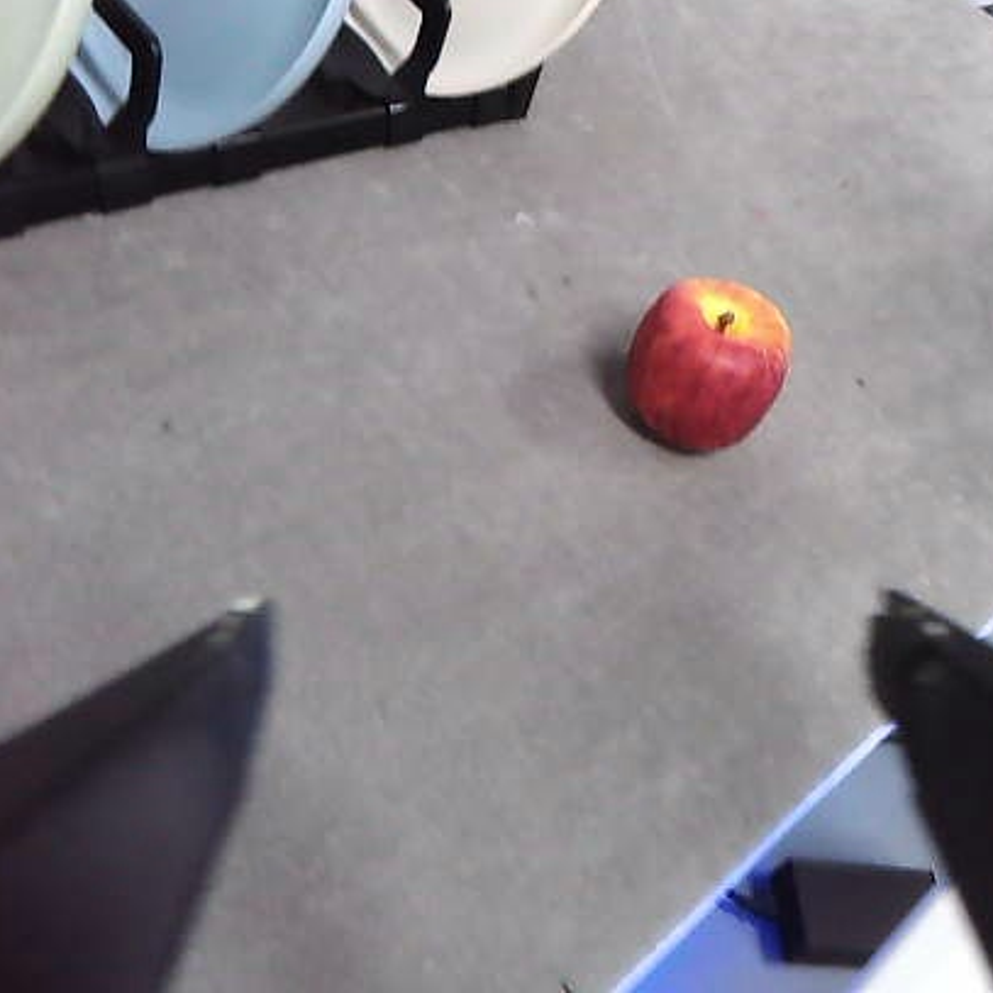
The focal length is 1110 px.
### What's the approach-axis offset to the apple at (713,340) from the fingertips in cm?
33.8

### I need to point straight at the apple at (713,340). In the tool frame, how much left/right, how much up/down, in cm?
right 5.9 and down 6.6

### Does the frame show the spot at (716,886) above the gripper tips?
no

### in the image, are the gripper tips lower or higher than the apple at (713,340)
lower

